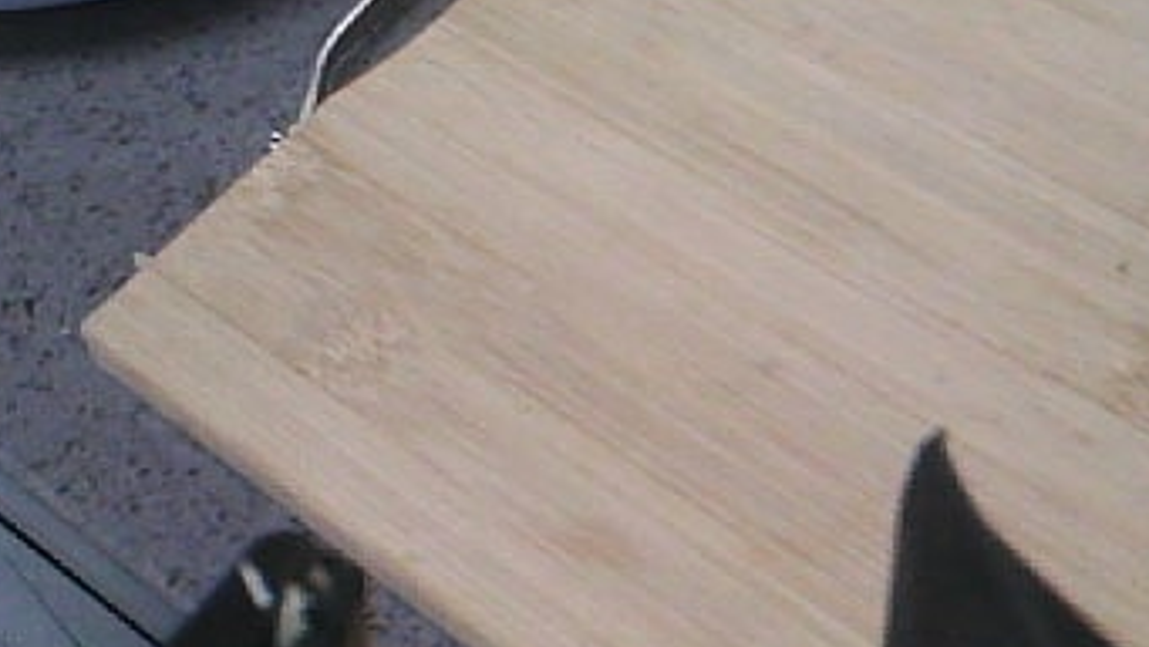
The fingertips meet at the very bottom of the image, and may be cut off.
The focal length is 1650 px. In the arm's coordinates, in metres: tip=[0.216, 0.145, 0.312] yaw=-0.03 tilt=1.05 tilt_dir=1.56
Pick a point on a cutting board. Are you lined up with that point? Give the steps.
Cutting board: pixel (965, 230)
Spot straight below the gripper: below the image
Offset right in the image ~ 0.068 m
Offset up in the image ~ 0.169 m
Image right, in the arm's axes = (cos(yaw), sin(yaw)) = (cos(-0.03), sin(-0.03)) = (1.000, -0.030)
Image up, in the arm's axes = (-sin(yaw), cos(yaw)) = (0.030, 1.000)
Move = offset right * image right + offset up * image up = 0.068 * (1.000, -0.030) + 0.169 * (0.030, 1.000) = (0.073, 0.167) m
Target = tip + move = (0.216, 0.145) + (0.073, 0.167) = (0.289, 0.312) m
Length of the move = sqrt(0.073**2 + 0.167**2) = 0.182 m
Lined up (within 0.02 m)? 0.182 >= 0.02, so no
